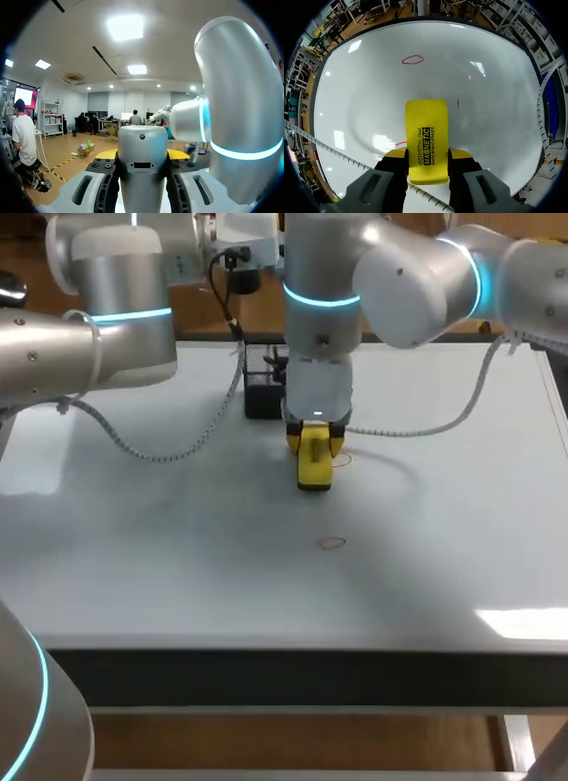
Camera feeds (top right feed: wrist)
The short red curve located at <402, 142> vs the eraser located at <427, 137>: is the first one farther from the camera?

Yep.

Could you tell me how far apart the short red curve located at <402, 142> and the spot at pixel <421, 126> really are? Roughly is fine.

Roughly 62 millimeters.

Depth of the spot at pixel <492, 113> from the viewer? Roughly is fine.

Roughly 142 millimeters.

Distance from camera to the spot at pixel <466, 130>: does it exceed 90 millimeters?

Yep.

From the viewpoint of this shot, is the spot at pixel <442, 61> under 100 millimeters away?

Nope.

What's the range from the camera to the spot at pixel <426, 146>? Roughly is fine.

Roughly 90 millimeters.

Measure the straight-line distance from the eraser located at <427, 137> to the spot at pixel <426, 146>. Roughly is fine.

Roughly 9 millimeters.

